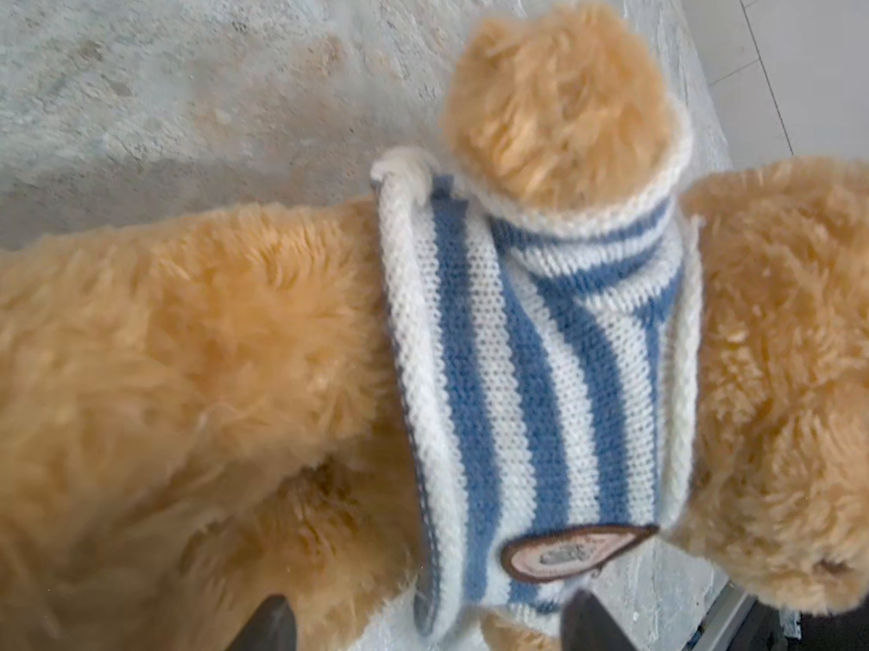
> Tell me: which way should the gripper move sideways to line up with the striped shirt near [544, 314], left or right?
right
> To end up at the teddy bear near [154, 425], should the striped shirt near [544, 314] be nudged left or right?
left
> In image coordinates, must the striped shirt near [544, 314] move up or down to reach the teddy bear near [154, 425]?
down
